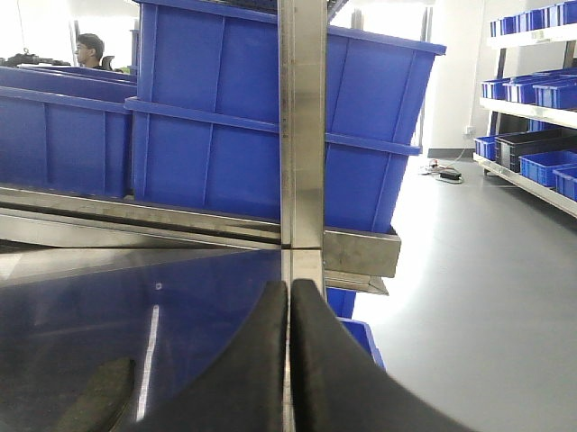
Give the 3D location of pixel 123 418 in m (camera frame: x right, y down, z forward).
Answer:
(-0.124, 0.164, 0.341)

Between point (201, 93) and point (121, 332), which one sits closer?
point (121, 332)

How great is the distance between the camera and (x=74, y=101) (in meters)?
0.721

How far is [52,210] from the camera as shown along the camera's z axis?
27.69 inches

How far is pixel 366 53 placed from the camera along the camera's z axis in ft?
2.192

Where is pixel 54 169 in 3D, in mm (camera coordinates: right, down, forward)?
(-405, -56, 778)

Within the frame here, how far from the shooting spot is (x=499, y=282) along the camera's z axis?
2.371 metres

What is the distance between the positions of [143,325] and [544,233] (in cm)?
313.3

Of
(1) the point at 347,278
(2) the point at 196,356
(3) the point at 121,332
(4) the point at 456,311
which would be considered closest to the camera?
(2) the point at 196,356

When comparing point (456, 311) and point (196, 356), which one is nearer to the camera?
point (196, 356)

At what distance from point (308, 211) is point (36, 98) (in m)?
0.477

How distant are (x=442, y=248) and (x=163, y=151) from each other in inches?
94.63

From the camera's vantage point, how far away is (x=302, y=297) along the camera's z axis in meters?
0.110

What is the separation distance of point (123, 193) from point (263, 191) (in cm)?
25.7

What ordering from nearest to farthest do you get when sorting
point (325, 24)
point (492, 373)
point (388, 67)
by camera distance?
point (325, 24) → point (388, 67) → point (492, 373)

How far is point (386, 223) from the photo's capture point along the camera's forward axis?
2.463 ft

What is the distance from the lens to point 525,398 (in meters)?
1.571

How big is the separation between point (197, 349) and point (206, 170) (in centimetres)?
36.8

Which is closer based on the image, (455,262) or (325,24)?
(325,24)

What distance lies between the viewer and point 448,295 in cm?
224.9

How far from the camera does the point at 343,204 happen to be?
0.743m

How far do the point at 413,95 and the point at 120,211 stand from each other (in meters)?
0.492

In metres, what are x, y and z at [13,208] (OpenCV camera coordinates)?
(-0.430, 0.010, 0.704)
